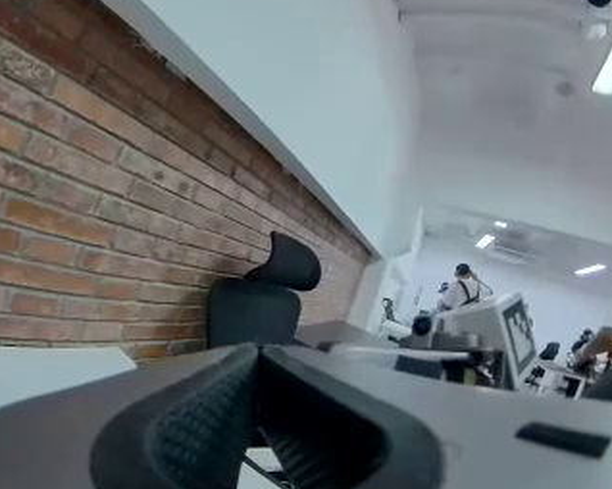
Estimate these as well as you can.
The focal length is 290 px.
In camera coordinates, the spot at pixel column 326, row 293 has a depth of 209 centimeters.
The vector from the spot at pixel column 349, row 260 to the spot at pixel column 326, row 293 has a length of 43 centimeters.
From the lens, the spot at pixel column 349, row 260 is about 241 centimeters away.
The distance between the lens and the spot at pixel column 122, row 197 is 56 centimeters.
